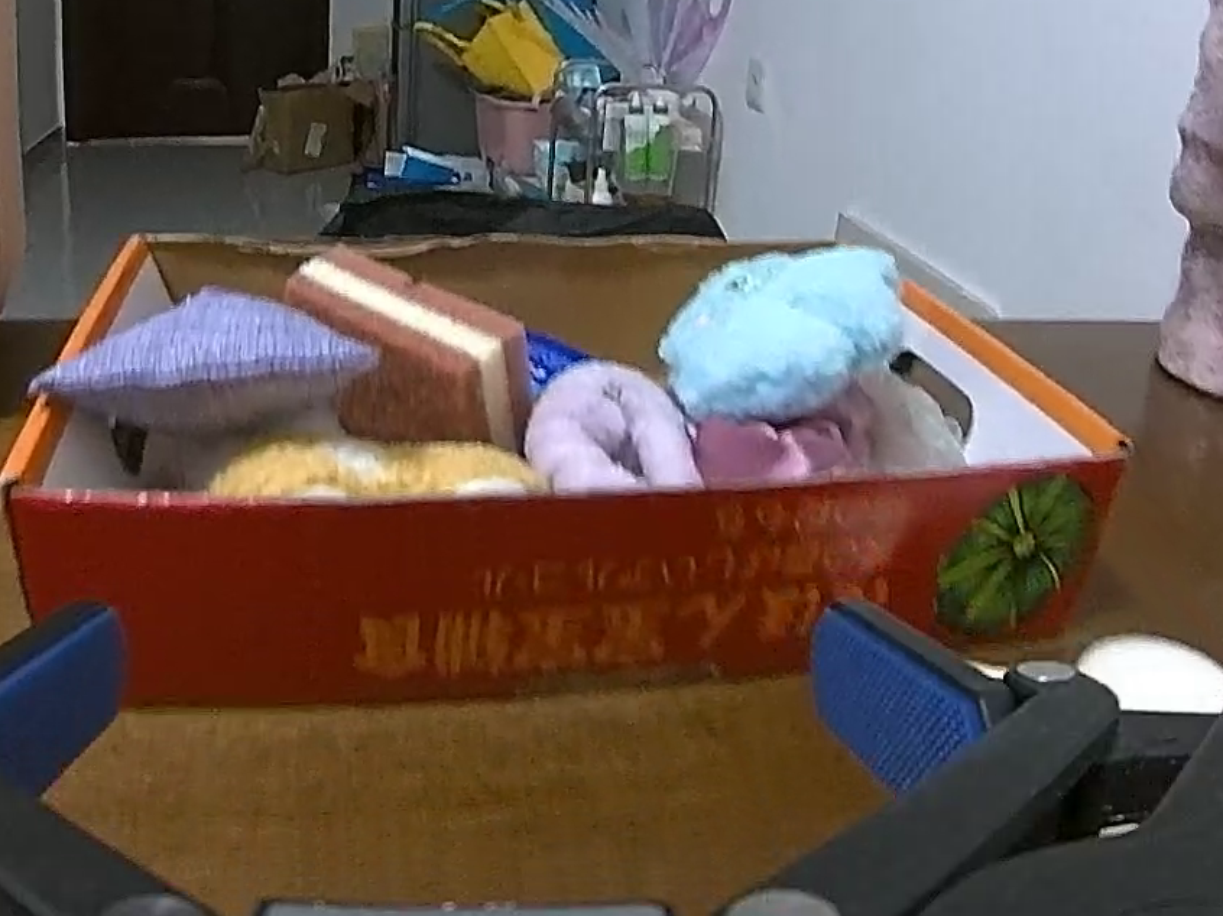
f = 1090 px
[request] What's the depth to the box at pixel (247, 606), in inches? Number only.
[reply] 10.6
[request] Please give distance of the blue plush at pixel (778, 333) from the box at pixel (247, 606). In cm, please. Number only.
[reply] 18.8
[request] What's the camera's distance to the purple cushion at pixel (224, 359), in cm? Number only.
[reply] 29.5
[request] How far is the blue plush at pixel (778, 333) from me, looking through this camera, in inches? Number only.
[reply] 13.5
